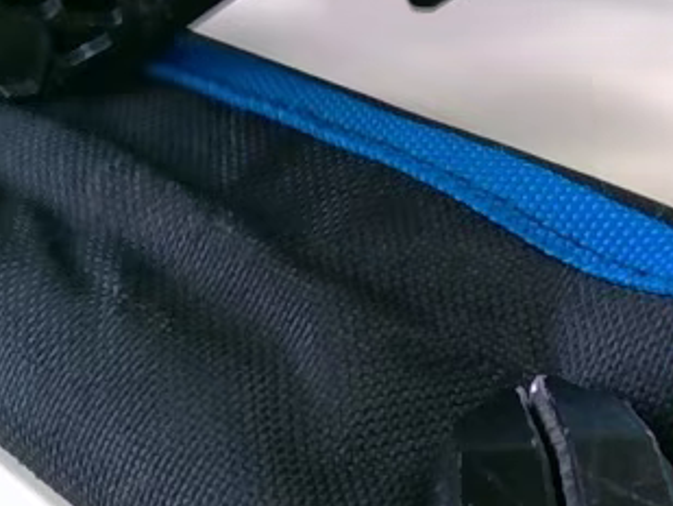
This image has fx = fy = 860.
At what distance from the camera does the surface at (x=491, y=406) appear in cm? 8.9
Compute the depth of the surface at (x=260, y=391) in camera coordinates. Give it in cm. 10.2
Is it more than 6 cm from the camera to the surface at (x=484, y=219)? Yep
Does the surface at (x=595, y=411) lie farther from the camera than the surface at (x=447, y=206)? Nope
